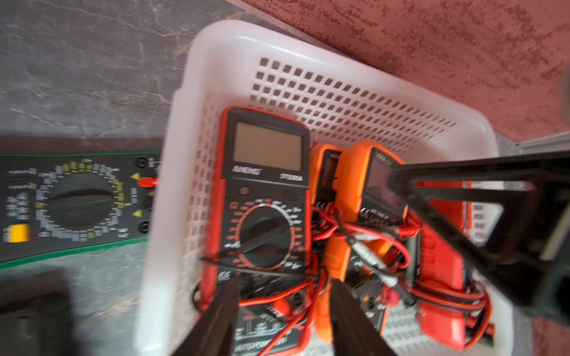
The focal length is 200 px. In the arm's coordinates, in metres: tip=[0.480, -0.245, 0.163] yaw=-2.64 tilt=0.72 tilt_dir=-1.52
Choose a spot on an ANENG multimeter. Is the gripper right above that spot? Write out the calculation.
ANENG multimeter: at (258, 233)
Going straight down, the gripper lands at: (254, 261)
Offset right in the picture ≈ 0.003 m
Offset up in the picture ≈ 0.019 m
Picture right, in the arm's axes = (cos(yaw), sin(yaw)) = (cos(-2.64), sin(-2.64)) = (-0.877, -0.481)
Picture up, in the arm's axes = (-sin(yaw), cos(yaw)) = (0.481, -0.877)
Move = offset right · picture right + offset up · picture up = 0.003 · (-0.877, -0.481) + 0.019 · (0.481, -0.877) = (0.007, -0.018) m
Goal = tip + move = (0.480, -0.245) + (0.007, -0.018) = (0.487, -0.263) m
Distance to move = √(0.007² + (-0.018)²) = 0.019 m
Lined up (within 0.02 m)? 0.019 < 0.02, so yes
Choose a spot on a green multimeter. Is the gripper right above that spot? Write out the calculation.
Green multimeter: at (76, 205)
Going straight down, the gripper lands at: (254, 261)
Offset right in the picture ≈ -0.137 m
Offset up in the picture ≈ 0.039 m
Picture right, in the arm's axes = (cos(yaw), sin(yaw)) = (cos(-2.64), sin(-2.64)) = (-0.877, -0.481)
Picture up, in the arm's axes = (-sin(yaw), cos(yaw)) = (0.481, -0.877)
Move = offset right · picture right + offset up · picture up = -0.137 · (-0.877, -0.481) + 0.039 · (0.481, -0.877) = (0.139, 0.032) m
Goal = tip + move = (0.480, -0.245) + (0.139, 0.032) = (0.619, -0.213) m
Distance to move = √(0.139² + 0.032²) = 0.143 m
Lined up (within 0.02 m)? 0.143 ≥ 0.02, so no
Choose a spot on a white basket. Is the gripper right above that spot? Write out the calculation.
White basket: at (250, 66)
Going straight down, the gripper lands at: (254, 261)
Offset right in the picture ≈ -0.008 m
Offset up in the picture ≈ 0.147 m
Picture right, in the arm's axes = (cos(yaw), sin(yaw)) = (cos(-2.64), sin(-2.64)) = (-0.877, -0.481)
Picture up, in the arm's axes = (-sin(yaw), cos(yaw)) = (0.481, -0.877)
Move = offset right · picture right + offset up · picture up = -0.008 · (-0.877, -0.481) + 0.147 · (0.481, -0.877) = (0.078, -0.125) m
Goal = tip + move = (0.480, -0.245) + (0.078, -0.125) = (0.558, -0.370) m
Distance to move = √(0.078² + (-0.125)²) = 0.147 m
Lined up (within 0.02 m)? 0.147 ≥ 0.02, so no
